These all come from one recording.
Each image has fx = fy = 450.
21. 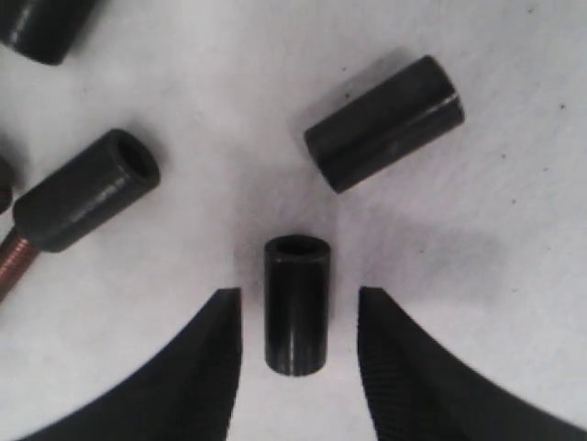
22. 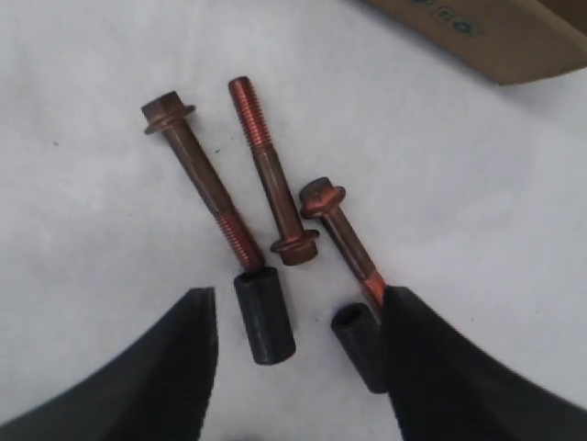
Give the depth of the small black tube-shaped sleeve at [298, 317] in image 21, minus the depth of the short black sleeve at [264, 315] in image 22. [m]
-0.051m.
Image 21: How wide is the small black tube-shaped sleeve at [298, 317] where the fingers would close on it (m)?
0.017m.
